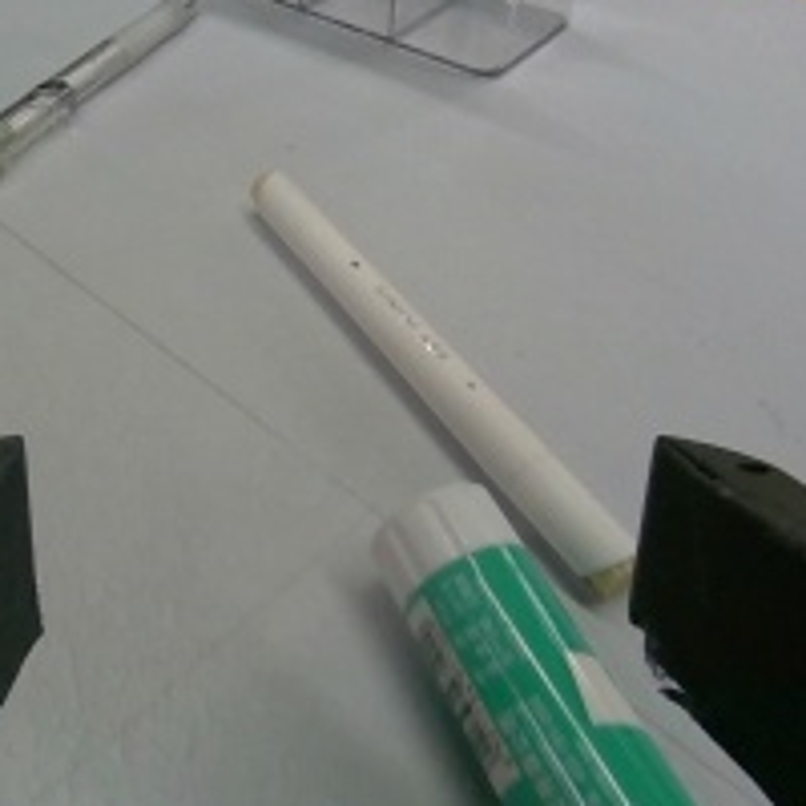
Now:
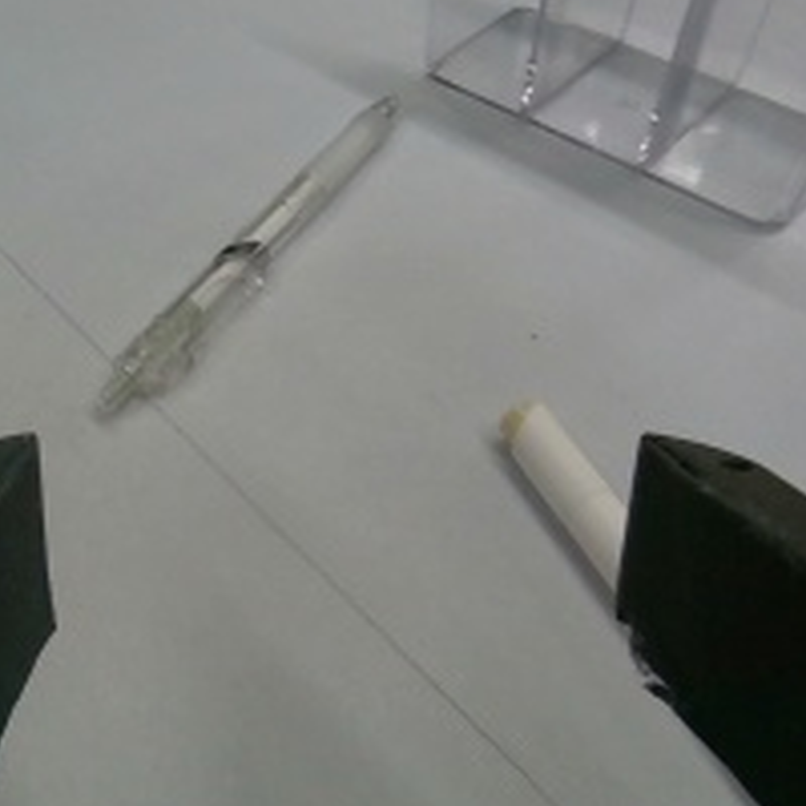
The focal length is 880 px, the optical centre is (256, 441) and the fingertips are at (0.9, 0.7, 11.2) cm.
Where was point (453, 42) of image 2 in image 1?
out of view
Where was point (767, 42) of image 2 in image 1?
out of view
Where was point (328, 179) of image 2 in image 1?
[133, 46]
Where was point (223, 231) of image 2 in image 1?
[36, 79]
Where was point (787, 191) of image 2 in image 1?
[505, 51]
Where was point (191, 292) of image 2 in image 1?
[5, 114]
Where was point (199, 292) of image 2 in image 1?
[13, 115]
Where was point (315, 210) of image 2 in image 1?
[120, 70]
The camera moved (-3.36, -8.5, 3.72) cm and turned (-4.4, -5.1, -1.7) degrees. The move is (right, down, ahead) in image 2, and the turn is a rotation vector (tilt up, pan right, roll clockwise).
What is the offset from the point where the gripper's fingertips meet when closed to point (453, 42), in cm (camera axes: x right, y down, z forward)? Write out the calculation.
Match in image 1: out of view, so can't triangulate
Estimated depth ≈ 28.1 cm
Right of the camera = (x − centre x) × depth ÷ focal length = (453 − 256) × 28.1 ÷ 880 = 6.3 cm
Down from the camera = (y − centre y) × depth ÷ focal length = (42 − 441) × 28.1 ÷ 880 = -12.7 cm
From the fingertips = (right, down, depth) − fingertips = (6.3, -12.7, 28.1) − (0.9, 0.7, 11.2) = (5.4, -13.4, 16.9) cm
Between the fingers? no
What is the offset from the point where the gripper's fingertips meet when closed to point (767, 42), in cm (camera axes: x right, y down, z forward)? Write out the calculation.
Match in image 1: out of view, so can't triangulate
Estimated depth ≈ 21.0 cm
Right of the camera = (x − centre x) × depth ÷ focal length = (767 − 256) × 21.0 ÷ 880 = 12.2 cm
Down from the camera = (y − centre y) × depth ÷ focal length = (42 − 441) × 21.0 ÷ 880 = -9.5 cm
From the fingertips = (right, down, depth) − fingertips = (12.2, -9.5, 21.0) − (0.9, 0.7, 11.2) = (11.3, -10.2, 9.8) cm
Between the fingers? no
